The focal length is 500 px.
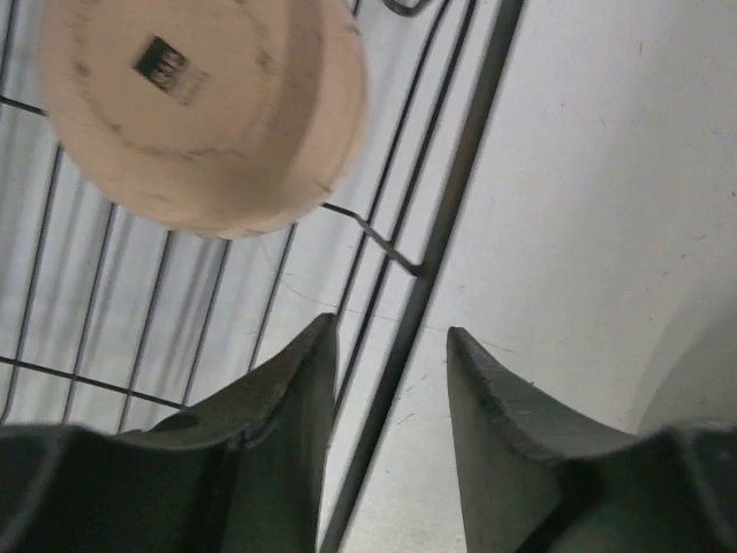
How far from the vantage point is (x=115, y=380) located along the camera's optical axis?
0.889 ft

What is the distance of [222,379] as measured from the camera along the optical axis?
278 mm

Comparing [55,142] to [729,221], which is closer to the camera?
[55,142]

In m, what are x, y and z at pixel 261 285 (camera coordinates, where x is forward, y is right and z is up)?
(0.266, -0.056, -0.005)

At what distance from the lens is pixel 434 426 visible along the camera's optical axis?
0.30 metres

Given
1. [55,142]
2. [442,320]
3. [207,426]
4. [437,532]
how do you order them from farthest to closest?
[437,532], [442,320], [55,142], [207,426]

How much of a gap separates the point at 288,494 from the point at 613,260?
10.47 inches

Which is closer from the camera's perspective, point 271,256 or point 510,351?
point 271,256

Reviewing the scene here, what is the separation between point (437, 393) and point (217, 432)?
241 millimetres

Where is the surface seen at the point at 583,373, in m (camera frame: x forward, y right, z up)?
(0.308, 0.137, -0.062)

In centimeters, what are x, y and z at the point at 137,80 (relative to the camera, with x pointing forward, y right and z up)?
(13.0, -5.9, 5.1)

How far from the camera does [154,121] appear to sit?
0.13 m

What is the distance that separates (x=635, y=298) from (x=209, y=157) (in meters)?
0.27

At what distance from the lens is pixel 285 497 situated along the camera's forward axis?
0.08 m

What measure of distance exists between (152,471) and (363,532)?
316 mm

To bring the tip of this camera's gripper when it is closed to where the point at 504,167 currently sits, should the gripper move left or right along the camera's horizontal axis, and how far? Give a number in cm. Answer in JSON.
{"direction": "right", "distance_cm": 6.8}

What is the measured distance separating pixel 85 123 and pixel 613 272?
0.27 metres

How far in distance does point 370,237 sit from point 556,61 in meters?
0.13

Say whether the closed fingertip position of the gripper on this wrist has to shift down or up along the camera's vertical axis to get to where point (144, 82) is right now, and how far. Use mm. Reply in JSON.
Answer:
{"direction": "up", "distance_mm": 69}

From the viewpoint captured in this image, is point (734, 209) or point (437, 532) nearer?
point (734, 209)

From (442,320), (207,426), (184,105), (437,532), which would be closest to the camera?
(207,426)

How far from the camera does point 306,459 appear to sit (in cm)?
9.4

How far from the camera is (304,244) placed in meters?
0.26

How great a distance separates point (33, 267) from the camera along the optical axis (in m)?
0.25

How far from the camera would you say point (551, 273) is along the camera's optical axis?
286 millimetres

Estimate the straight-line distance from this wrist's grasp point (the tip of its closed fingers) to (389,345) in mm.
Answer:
138

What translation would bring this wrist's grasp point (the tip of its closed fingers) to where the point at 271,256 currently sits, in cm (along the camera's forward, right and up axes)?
(11.4, -5.7, 2.9)
